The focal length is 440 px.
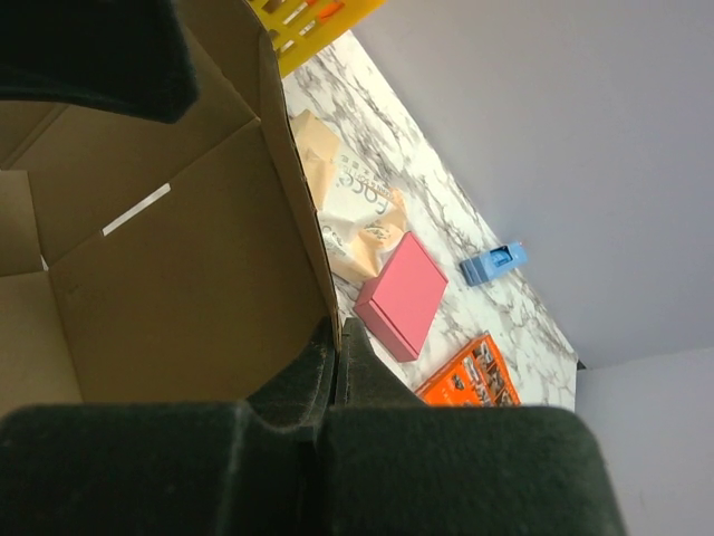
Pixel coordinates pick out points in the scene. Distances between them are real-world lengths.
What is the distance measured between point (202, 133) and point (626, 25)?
0.53 m

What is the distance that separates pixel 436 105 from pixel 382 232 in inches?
13.10

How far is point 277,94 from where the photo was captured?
0.450 ft

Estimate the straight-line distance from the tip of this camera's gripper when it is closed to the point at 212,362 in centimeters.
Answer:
7.2

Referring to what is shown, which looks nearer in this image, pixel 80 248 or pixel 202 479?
pixel 202 479

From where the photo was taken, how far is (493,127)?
24.78 inches

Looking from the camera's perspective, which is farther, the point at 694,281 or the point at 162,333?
the point at 694,281

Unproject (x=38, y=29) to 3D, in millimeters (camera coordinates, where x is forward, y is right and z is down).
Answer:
(70, -52, -39)

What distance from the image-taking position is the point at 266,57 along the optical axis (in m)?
0.14

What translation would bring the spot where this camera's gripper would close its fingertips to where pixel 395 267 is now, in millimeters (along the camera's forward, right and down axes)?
(313, 43, -23)

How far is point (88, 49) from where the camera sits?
0.250ft

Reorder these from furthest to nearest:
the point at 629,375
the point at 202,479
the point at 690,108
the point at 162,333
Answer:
the point at 629,375
the point at 690,108
the point at 162,333
the point at 202,479

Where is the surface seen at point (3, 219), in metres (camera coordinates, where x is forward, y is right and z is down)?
(0.243, -0.200, -0.029)

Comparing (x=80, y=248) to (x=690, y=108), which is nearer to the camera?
(x=80, y=248)

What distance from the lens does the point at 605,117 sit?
22.03 inches

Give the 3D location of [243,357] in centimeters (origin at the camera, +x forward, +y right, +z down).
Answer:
(17.9, -4.8, 3.6)

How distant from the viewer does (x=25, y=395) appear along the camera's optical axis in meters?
0.23

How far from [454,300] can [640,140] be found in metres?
0.32

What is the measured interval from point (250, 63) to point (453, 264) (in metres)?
0.48

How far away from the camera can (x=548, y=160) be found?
62.4 cm

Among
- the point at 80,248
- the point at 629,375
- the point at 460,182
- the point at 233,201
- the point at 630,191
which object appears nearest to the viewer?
the point at 233,201

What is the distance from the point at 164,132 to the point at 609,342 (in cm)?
81.2

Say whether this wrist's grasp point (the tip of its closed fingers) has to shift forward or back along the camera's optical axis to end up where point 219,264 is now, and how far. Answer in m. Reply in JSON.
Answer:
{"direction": "forward", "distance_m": 0.034}

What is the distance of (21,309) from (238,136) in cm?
17.4

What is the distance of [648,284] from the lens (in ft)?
2.21

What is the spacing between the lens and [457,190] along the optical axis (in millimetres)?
689

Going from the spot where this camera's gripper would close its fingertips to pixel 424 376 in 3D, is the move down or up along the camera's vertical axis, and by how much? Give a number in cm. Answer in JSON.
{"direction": "down", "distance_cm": 9.6}
